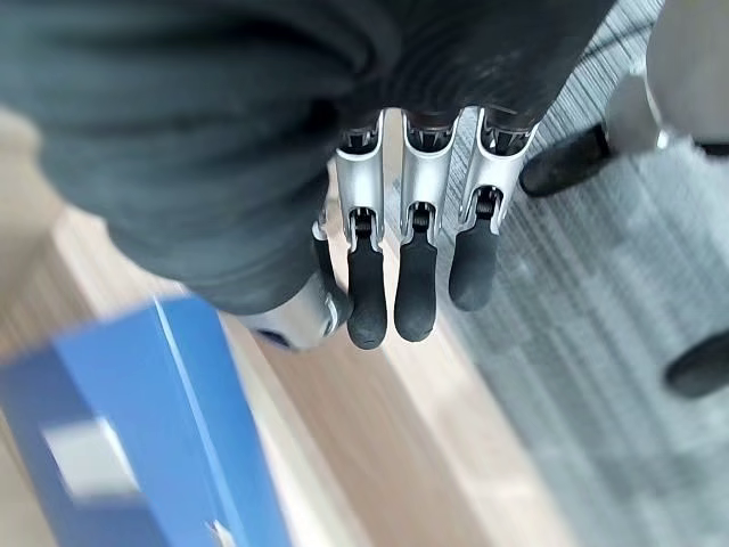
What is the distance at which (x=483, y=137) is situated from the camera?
0.106 meters

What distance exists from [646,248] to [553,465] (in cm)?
38.7

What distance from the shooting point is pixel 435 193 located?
12.1 cm

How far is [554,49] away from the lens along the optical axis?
2.41 inches

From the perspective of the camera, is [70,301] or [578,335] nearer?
[70,301]

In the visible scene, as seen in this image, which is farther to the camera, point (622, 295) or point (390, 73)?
point (622, 295)

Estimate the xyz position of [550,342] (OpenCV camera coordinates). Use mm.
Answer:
(336, 83, 595)

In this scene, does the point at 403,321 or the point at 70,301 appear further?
the point at 70,301

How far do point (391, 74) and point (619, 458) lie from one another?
747 mm

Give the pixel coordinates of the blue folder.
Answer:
(125, 433)

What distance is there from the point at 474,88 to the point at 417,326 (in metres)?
0.079

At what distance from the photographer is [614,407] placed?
576 millimetres

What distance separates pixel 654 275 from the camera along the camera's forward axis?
1.719ft

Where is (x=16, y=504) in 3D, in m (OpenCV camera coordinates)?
(-0.308, 0.197, 0.326)

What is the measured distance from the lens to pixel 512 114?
9.1cm

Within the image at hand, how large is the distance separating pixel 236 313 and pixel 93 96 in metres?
0.059

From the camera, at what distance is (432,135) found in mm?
102

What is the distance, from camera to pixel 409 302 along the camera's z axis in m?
0.128
